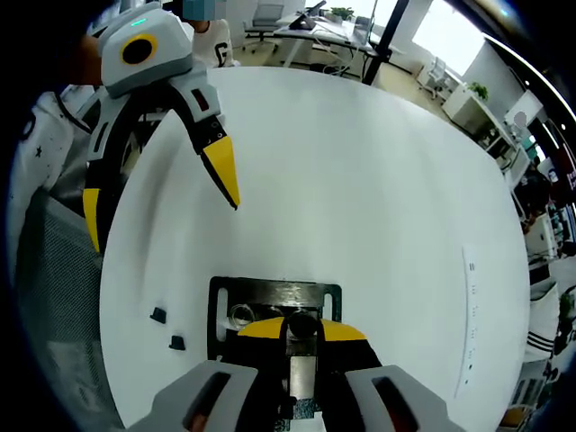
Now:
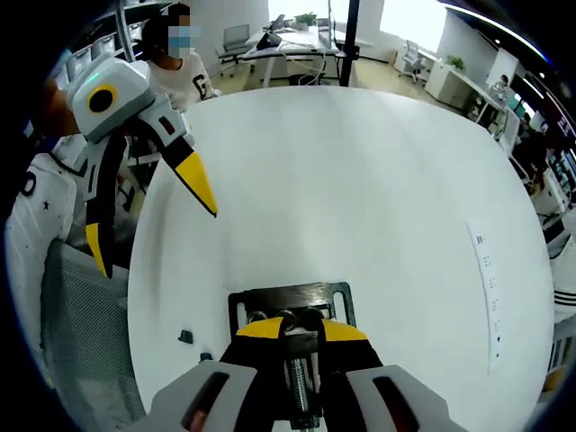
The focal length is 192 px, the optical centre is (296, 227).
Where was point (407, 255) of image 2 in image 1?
[402, 269]
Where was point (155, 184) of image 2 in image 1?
[155, 145]
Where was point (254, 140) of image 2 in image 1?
[268, 118]
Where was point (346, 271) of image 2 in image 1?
[339, 273]
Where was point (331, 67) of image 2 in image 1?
[358, 63]
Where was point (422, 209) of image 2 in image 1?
[425, 226]
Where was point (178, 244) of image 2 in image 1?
[167, 213]
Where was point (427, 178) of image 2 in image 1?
[435, 197]
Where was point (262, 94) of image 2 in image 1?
[287, 73]
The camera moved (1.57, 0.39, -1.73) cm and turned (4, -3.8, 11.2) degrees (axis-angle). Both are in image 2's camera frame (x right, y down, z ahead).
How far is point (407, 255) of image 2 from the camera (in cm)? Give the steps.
Match in image 1: (402, 269)
Lens distortion: too large to triangulate
Depth by eye ≈ 22.6 cm
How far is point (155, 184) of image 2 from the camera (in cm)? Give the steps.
Match in image 1: (155, 145)
Lens distortion: too large to triangulate
Depth by eye ≈ 28.4 cm
